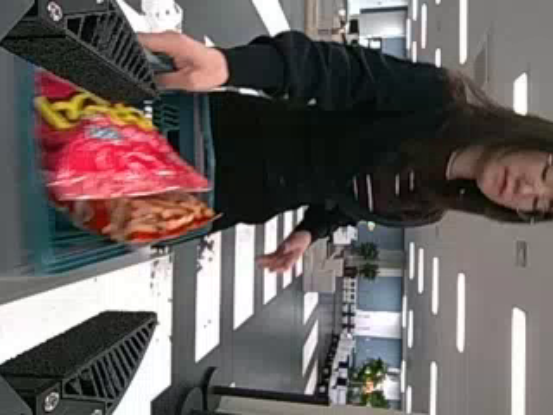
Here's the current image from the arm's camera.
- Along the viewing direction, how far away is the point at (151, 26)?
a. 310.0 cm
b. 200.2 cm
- b. 200.2 cm
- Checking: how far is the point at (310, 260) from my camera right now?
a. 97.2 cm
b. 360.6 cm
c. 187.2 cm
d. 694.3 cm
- d. 694.3 cm
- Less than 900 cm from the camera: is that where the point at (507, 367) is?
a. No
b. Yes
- b. Yes
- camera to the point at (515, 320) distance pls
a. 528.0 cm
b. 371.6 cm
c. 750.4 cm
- b. 371.6 cm
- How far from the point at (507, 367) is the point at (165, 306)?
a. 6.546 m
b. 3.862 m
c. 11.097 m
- b. 3.862 m
